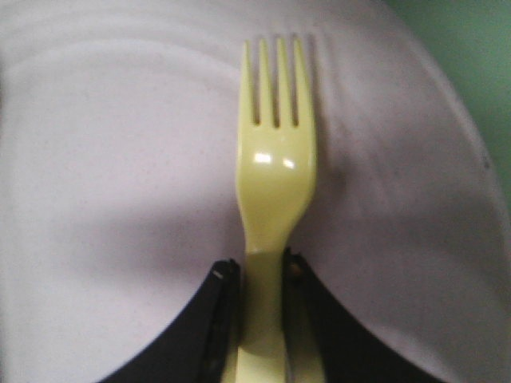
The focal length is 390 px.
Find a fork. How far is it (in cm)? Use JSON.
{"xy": [275, 171], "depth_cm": 11.0}
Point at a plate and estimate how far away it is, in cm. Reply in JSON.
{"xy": [120, 215], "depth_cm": 13.3}
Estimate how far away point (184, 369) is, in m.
0.064
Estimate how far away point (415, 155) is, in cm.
11.3
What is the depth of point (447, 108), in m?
0.112
